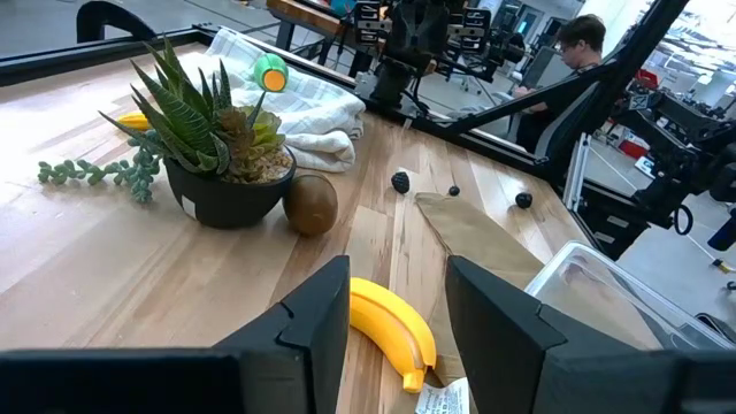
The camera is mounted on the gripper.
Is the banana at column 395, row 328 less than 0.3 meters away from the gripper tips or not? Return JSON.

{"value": true}

